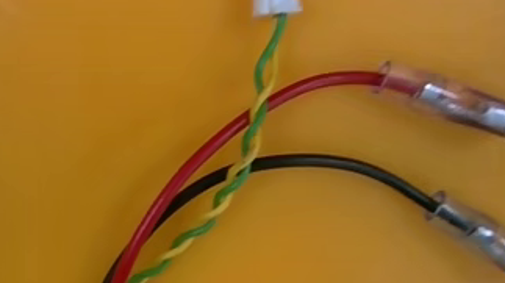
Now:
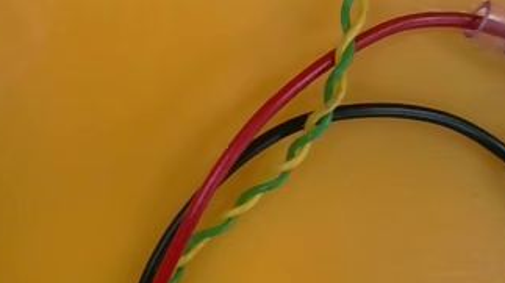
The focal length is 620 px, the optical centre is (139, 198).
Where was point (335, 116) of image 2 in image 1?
[253, 168]
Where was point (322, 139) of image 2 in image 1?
[244, 188]
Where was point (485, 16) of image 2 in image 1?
[387, 73]
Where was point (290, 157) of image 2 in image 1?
[215, 205]
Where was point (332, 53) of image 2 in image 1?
[247, 113]
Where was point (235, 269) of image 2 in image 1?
out of view
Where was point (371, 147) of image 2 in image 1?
[292, 192]
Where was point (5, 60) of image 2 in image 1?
out of view
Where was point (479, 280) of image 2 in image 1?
out of view
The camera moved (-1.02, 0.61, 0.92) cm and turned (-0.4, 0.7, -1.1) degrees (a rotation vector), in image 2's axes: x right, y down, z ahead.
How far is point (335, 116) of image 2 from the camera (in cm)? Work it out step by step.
Same point in image 1: (253, 168)
Lens distortion: small
Corrected for the turn = (253, 168) rotated by (0.4, -0.7, 1.1) degrees = (246, 166)
Disparity in x = 246 - 335 = -89 px
Pixels from centre = 246 - 139 = 107 px
Depth = (focal length * move right - pixels from centre * move ahead) / disparity = (620 * (-1.02) - 107 * 0.92) / (-89) = (-632.4 - 98.44) / (-89) = -730.84 / (-89) = 8.2 cm
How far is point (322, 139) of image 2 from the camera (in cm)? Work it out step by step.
Same point in image 1: (244, 188)
Lens distortion: small
Corrected for the turn = (244, 188) rotated by (0.4, -0.7, 1.1) degrees = (236, 186)
Disparity in x = 236 - 322 = -86 px
Pixels from centre = 236 - 139 = 97 px
Depth = (focal length * move right - pixels from centre * move ahead) / disparity = (620 * (-1.02) - 97 * 0.92) / (-86) = (-632.4 - 89.24) / (-86) = -721.64 / (-86) = 8.4 cm
